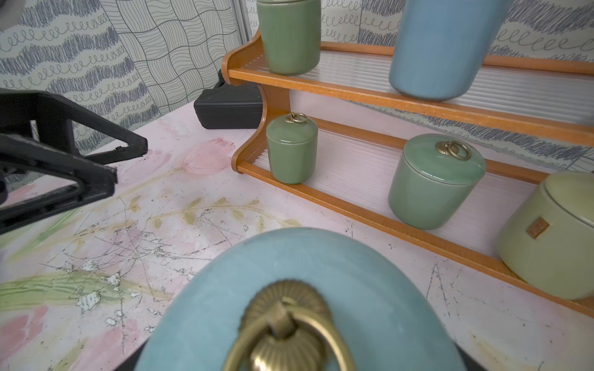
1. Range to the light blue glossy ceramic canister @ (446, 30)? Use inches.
6.3 inches.
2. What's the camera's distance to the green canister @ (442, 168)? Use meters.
0.214 meters.
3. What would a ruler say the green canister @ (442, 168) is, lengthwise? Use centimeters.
10.6 centimeters.
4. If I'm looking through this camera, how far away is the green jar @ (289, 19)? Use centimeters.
22.5 centimeters.
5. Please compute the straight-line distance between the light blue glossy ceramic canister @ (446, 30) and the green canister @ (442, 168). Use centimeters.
11.5 centimeters.
